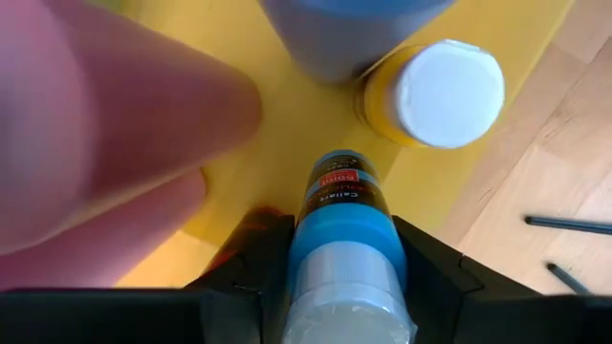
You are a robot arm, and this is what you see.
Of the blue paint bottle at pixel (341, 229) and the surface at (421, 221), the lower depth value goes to the blue paint bottle at pixel (341, 229).
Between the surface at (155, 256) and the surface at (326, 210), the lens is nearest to the surface at (326, 210).
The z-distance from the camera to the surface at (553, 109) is 0.170 m.
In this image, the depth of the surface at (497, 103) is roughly 0.076 m.
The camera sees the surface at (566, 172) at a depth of 0.177 m.
